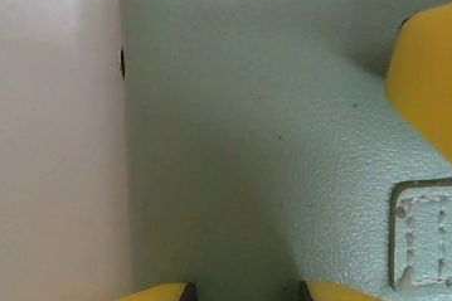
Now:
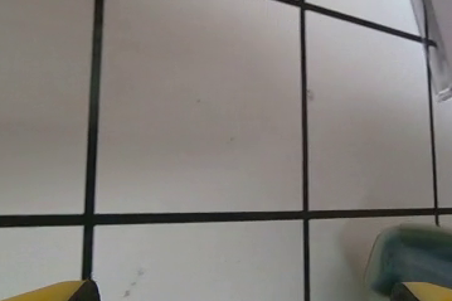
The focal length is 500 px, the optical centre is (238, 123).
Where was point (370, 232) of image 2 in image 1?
hidden
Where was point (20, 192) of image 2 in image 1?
out of view
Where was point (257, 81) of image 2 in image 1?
[19, 38]
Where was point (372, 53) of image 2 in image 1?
out of view
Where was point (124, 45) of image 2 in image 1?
out of view
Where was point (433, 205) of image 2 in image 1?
out of view
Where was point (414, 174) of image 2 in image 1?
out of view
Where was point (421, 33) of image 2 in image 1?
out of view
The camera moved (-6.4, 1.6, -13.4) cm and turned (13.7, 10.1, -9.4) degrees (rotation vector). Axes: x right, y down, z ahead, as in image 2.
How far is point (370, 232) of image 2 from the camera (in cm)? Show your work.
Match in image 1: hidden, so can't triangulate
Depth ≈ 25.0 cm
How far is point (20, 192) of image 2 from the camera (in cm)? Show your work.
Match in image 1: out of view, so can't triangulate
Depth ≈ 15.9 cm
